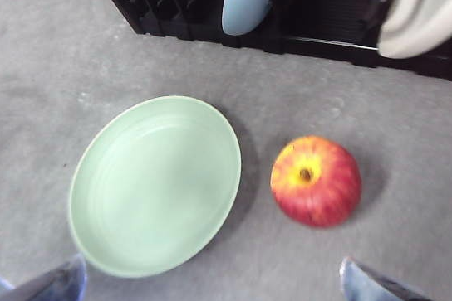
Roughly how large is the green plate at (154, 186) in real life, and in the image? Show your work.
Actual size ≈ 20.2 cm
Opposite edges: (85, 255), (224, 117)
Size in pixels = √((224 − 85)² + (255 − 117)²) = 196 px
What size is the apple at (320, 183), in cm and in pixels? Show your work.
Actual size ≈ 7.1 cm
Opposite edges: (273, 164), (359, 199)
Size in pixels = √((359 − 273)² + (199 − 164)²) = 93 px
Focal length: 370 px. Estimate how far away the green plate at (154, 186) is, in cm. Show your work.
Distance from the camera = focal length × actual size / size in pixels = 370 × 20.2 / 196 = 38.1 cm
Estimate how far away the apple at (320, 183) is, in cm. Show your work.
Distance from the camera = focal length × actual size / size in pixels = 370 × 7.1 / 93 = 28.2 cm
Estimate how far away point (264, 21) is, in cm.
39.9
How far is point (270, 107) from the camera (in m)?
0.394
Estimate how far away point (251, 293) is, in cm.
33.2
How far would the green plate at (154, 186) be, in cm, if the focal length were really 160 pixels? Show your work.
Distance from the camera = focal length × actual size / size in pixels = 160 × 20.2 / 196 = 16.5 cm
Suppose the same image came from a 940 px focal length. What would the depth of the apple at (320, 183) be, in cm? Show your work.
Distance from the camera = focal length × actual size / size in pixels = 940 × 7.1 / 93 = 71.8 cm
